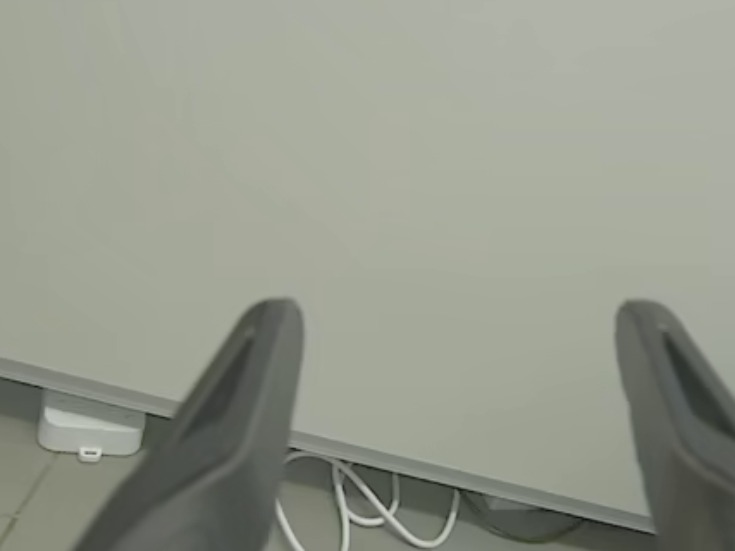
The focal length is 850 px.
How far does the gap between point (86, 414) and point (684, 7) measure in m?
0.654

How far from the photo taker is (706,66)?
654mm

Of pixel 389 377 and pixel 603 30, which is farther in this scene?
pixel 389 377

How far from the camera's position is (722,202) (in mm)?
709

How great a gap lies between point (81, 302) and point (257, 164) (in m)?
0.209

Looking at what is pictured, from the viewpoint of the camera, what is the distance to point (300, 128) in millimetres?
698

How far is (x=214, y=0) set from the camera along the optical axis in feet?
2.146

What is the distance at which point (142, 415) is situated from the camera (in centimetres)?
87.9

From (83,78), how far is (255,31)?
0.141 m

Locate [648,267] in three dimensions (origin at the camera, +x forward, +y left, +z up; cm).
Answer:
(74.2, -25.6, 0.7)

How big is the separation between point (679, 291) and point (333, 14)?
394mm

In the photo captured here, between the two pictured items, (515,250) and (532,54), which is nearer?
(532,54)

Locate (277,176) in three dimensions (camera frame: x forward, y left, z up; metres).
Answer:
(0.719, 0.072, 0.083)

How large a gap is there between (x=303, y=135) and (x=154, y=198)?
0.139 meters

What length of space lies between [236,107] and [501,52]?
21.6 centimetres

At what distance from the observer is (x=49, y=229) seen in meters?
0.751

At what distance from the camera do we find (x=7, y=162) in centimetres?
72.6

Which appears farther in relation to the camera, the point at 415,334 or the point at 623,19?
the point at 415,334

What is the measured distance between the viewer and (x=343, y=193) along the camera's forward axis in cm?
72.2

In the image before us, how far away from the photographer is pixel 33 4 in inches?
26.17

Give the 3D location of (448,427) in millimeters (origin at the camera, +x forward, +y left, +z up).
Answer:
(835, -82, -151)
